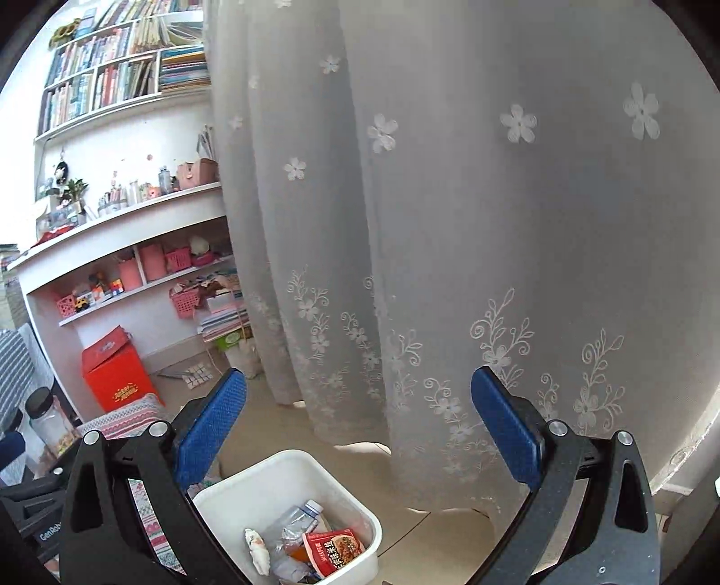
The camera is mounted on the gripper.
Which has the lower depth value, the surface at (339, 307) or the surface at (159, 127)?
Answer:
The surface at (339, 307).
distance the surface at (339, 307) and the surface at (464, 517)
Answer:
20.5 inches.
If I'm looking through this camera, how far away is the surface at (331, 303)?
Answer:
19.2 inches.
Along the viewing direction, how far away is the surface at (205, 258)?
Answer:
39.5 inches.
What's the distance from my viewpoint to the surface at (385, 444)?
Answer:
23.9 inches.
